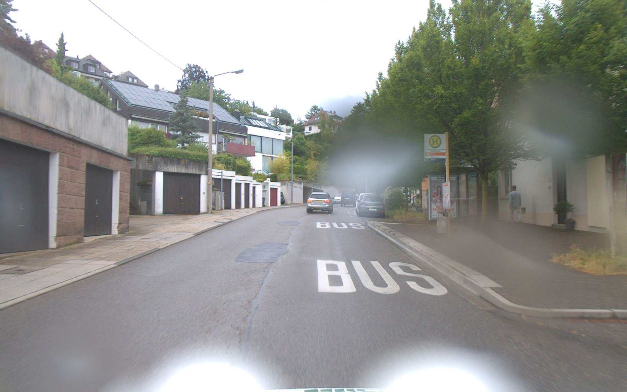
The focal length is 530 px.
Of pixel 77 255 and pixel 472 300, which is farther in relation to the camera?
pixel 77 255

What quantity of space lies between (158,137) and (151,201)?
6458 mm

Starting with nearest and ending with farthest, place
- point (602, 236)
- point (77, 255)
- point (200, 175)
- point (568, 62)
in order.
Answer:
point (568, 62) → point (77, 255) → point (602, 236) → point (200, 175)

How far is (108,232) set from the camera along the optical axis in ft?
56.5

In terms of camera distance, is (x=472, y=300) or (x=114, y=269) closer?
(x=472, y=300)

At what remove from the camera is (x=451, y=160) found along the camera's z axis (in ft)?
64.3

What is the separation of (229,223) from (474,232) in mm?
10427

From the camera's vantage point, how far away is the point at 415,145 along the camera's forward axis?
21571 millimetres

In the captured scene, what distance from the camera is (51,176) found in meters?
13.5

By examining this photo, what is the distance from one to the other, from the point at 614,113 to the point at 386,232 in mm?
10847

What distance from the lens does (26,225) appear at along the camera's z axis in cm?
1230

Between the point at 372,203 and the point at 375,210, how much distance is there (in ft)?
1.61

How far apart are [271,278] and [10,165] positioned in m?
6.81

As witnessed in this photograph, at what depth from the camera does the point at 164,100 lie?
61.9 meters

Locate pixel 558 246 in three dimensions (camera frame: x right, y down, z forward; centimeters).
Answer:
(631, 134, 1390)

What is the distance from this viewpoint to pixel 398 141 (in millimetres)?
25351

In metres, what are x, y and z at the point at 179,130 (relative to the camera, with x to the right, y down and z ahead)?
(-14.49, -6.15, 55.02)

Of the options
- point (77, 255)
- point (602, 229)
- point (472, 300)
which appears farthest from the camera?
point (602, 229)

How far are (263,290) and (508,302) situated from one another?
3.63 metres

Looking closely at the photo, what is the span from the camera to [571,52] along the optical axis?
1065cm

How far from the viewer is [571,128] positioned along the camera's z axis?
10.7 meters

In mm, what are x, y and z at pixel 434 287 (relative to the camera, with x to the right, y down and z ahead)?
(1958, 1533, 8905)

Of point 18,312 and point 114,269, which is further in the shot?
point 114,269
